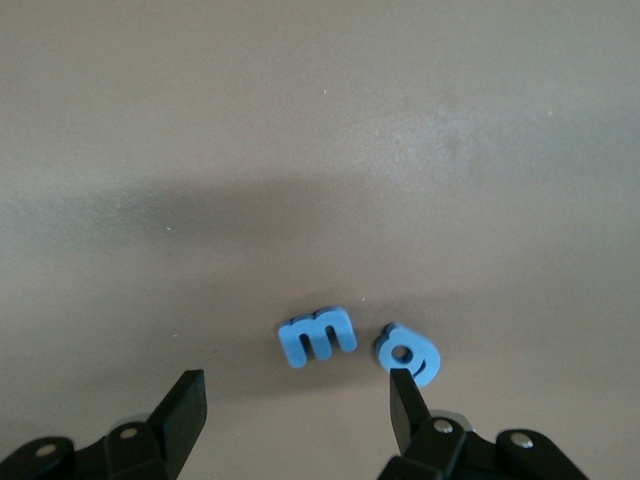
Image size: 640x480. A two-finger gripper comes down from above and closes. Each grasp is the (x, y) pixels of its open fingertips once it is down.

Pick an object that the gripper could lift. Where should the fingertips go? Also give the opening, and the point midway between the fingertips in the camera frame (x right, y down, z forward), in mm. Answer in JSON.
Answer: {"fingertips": [[302, 294], [332, 374]], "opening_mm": 47, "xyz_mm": [-2, 49, 204]}

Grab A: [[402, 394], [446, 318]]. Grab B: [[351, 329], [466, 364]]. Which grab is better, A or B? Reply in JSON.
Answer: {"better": "A", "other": "blocked"}

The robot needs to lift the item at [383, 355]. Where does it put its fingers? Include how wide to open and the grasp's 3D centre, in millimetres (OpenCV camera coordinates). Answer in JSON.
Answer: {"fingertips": [[359, 301], [453, 403]], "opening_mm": 79, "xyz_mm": [45, 60, 206]}

